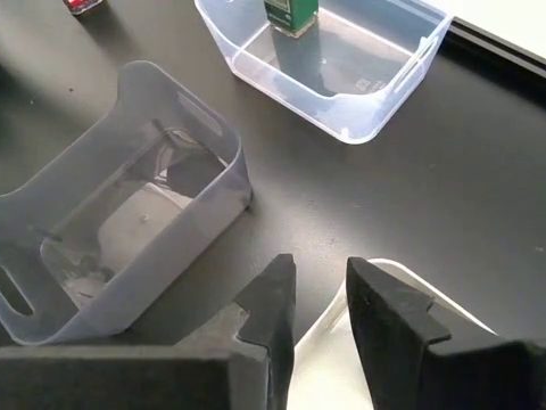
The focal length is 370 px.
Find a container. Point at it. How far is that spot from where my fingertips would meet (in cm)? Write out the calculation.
Where the fingertips would meet: pixel (321, 273), depth: about 10.9 cm
Container: pixel (74, 246), depth: about 34.0 cm
Ahead = object depth - fingertip depth = 34.0 - 10.9 = 23.1 cm
Right of the fingertips: about -20.5 cm
Down from the fingertips: about 1.5 cm
Distance = sqrt(ahead^2 + right^2 + down^2) = sqrt(23.1^2 + (-20.5)^2 + 1.5^2) = 30.9 cm
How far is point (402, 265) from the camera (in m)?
0.289
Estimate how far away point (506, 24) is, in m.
0.371
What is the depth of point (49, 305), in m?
0.291
